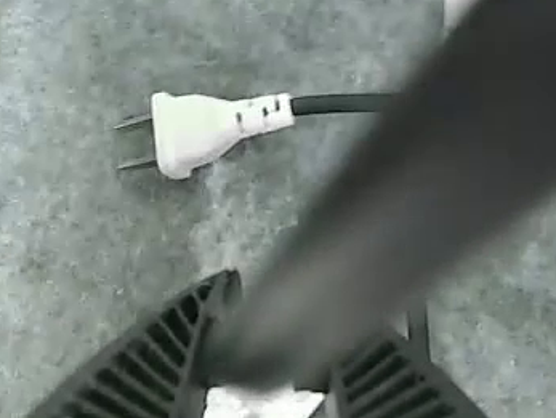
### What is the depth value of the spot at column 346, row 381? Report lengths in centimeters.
~10 cm

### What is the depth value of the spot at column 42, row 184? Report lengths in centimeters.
~21 cm

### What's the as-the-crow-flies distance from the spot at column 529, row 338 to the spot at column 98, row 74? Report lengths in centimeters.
~14 cm

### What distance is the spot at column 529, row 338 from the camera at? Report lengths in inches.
~7 in

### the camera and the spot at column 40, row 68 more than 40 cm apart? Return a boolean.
false

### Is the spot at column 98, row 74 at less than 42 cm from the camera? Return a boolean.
true

